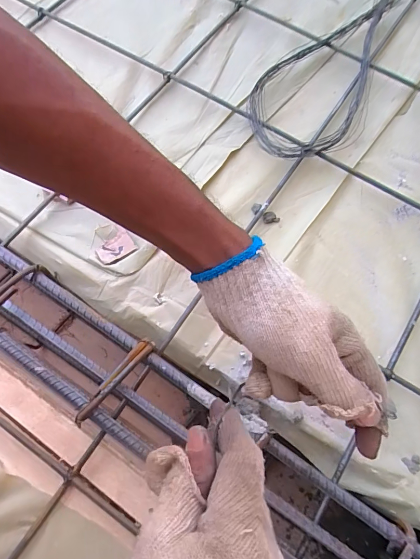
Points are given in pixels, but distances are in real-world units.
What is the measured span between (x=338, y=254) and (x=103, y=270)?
0.979 feet

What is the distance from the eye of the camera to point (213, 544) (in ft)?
0.623

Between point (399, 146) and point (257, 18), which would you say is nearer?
point (399, 146)

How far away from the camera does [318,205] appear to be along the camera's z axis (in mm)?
478

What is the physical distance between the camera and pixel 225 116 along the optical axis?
0.522 meters

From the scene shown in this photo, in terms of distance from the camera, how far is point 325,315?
0.240 meters

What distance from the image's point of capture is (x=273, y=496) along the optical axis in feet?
1.089

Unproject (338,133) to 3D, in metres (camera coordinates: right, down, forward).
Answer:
(0.177, -0.202, 0.499)

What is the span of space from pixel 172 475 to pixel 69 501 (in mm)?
199

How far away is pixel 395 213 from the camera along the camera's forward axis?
1.564 feet

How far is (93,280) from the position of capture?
0.449 metres

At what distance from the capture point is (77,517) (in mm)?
351

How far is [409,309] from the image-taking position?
43.4 centimetres

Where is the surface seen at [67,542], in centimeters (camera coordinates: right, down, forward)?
(-13.3, 24.5, 34.2)

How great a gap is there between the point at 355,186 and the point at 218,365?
29.8 cm

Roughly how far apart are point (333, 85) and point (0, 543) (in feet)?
2.269

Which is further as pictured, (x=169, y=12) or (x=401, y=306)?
(x=169, y=12)

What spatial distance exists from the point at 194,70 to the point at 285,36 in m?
0.159

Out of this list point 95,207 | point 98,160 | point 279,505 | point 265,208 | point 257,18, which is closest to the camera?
point 98,160

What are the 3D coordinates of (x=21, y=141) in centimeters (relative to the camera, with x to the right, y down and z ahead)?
(-10.3, -7.6, 19.6)

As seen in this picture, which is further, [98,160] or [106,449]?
[106,449]

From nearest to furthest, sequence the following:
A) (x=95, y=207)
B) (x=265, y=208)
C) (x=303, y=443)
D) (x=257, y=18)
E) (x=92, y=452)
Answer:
(x=95, y=207), (x=92, y=452), (x=303, y=443), (x=265, y=208), (x=257, y=18)

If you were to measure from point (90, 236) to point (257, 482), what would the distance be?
35.8 centimetres
